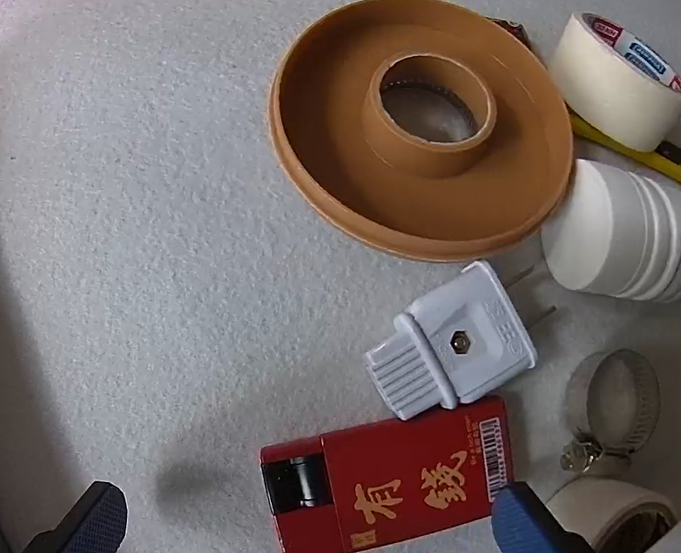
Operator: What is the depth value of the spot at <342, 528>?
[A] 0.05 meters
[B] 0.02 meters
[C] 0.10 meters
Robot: C
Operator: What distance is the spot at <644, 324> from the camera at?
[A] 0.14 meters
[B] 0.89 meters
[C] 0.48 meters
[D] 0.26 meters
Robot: A
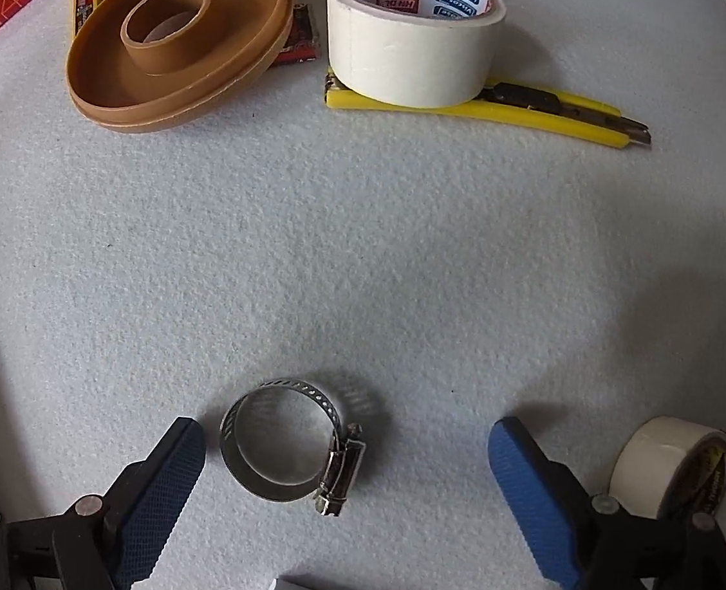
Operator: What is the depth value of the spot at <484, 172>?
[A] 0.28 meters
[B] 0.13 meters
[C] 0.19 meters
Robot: B
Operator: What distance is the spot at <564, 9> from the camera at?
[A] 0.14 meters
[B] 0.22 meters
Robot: A
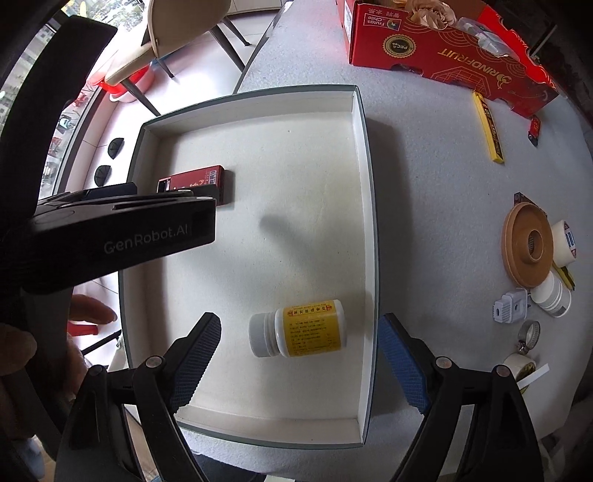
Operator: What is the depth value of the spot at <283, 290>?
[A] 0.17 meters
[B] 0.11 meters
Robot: A
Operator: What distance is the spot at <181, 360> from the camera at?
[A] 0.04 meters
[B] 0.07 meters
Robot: B
